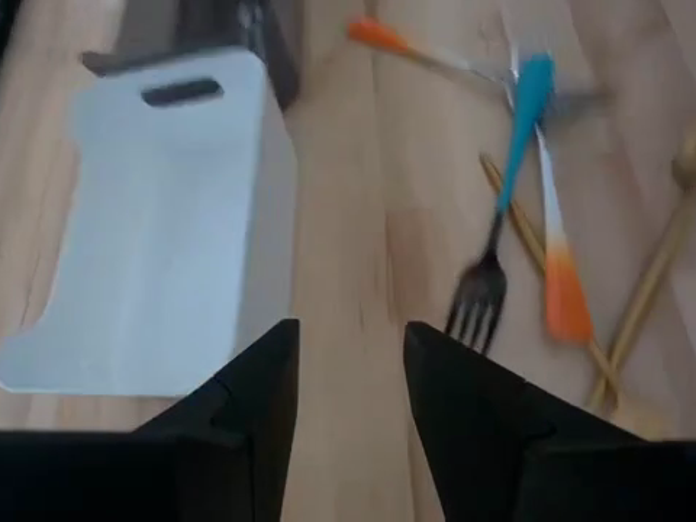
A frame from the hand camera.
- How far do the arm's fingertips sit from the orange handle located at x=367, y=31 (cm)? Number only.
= 31.8
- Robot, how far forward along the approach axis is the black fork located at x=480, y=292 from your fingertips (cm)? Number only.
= 14.1
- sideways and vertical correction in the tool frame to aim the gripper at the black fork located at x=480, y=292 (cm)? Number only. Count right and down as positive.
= (+7.9, +4.6)
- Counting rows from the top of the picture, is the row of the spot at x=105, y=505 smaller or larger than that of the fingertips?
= larger
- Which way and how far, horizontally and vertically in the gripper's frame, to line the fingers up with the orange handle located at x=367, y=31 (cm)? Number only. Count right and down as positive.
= (+2.7, -10.2)
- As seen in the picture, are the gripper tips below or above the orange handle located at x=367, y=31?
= below
